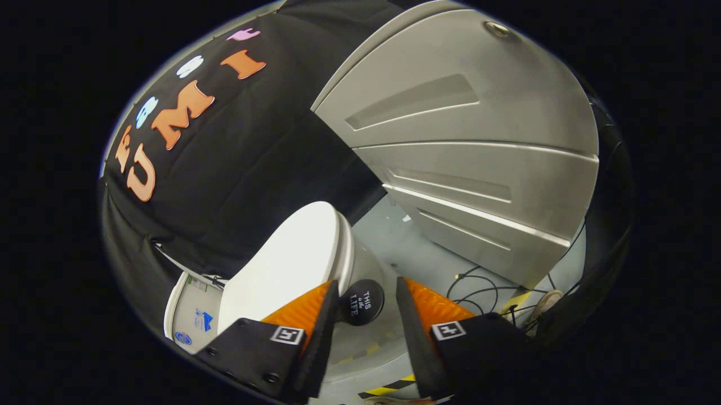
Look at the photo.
Which one is closer to the lens, the spot at pixel (x=321, y=184) or the spot at pixel (x=450, y=264), in this image?
a: the spot at pixel (x=321, y=184) b: the spot at pixel (x=450, y=264)
b
Is the spot at pixel (x=472, y=283) less than 10 cm from the camera?
a: No b: Yes
a
I want to know how far the spot at pixel (x=217, y=255) is from the camera.
a: 58.7 cm b: 135.5 cm c: 38.6 cm d: 89.2 cm
d
Which is further into the scene, the spot at pixel (x=497, y=295) or the spot at pixel (x=221, y=243)?
a: the spot at pixel (x=497, y=295) b: the spot at pixel (x=221, y=243)
b
What is the distance between the camera and the spot at pixel (x=265, y=153)?
a: 44.8 cm b: 78.4 cm
b
How long would a straight line from the spot at pixel (x=321, y=184) to the spot at pixel (x=217, y=255) be?
a: 90.3 cm b: 144.7 cm
a
